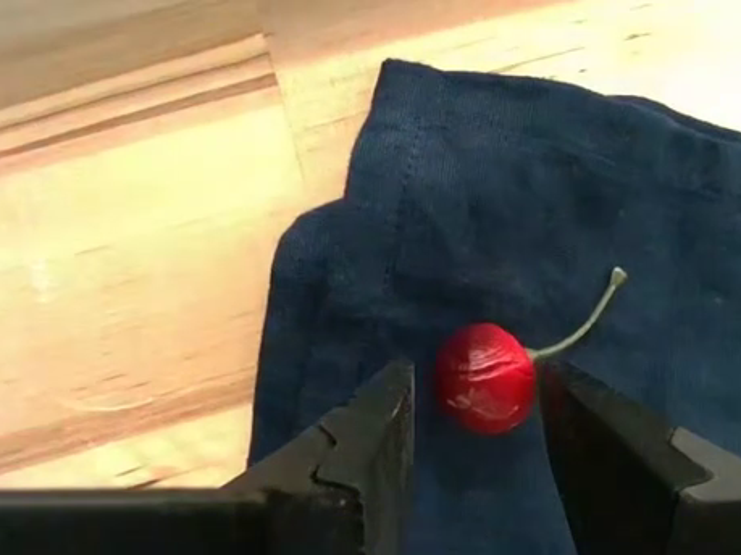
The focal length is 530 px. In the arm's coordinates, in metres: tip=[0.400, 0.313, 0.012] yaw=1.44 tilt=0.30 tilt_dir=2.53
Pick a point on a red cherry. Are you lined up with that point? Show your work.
Red cherry: pixel (485, 375)
Spot straight below the gripper: (487, 386)
Offset right in the picture ≈ 0.000 m
Offset up in the picture ≈ 0.003 m
Picture right, in the arm's axes = (cos(yaw), sin(yaw)) = (cos(1.44), sin(1.44)) = (0.130, 0.991)
Picture up, in the arm's axes = (-sin(yaw), cos(yaw)) = (-0.991, 0.130)
Move = offset right * picture right + offset up * picture up = 0.000 * (0.130, 0.991) + 0.003 * (-0.991, 0.130) = (-0.003, 0.000) m
Target = tip + move = (0.400, 0.313) + (-0.003, 0.000) = (0.397, 0.313) m
Length of the move = sqrt((-0.003)^2 + 0.000^2) = 0.003 m
Lined up (within 0.02 m)? 0.003 < 0.02, so yes
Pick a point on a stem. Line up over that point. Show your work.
Stem: pixel (598, 313)
Spot straight below the gripper: (487, 386)
Offset right in the picture ≈ 0.028 m
Offset up in the picture ≈ 0.014 m
Picture right, in the arm's axes = (cos(yaw), sin(yaw)) = (cos(1.44), sin(1.44)) = (0.130, 0.991)
Picture up, in the arm's axes = (-sin(yaw), cos(yaw)) = (-0.991, 0.130)
Move = offset right * picture right + offset up * picture up = 0.028 * (0.130, 0.991) + 0.014 * (-0.991, 0.130) = (-0.010, 0.030) m
Target = tip + move = (0.400, 0.313) + (-0.010, 0.030) = (0.390, 0.343) m
Length of the move = sqrt((-0.010)^2 + 0.030^2) = 0.032 m
Lined up to begin with (within 0.02 m)? 0.032 >= 0.02, so no
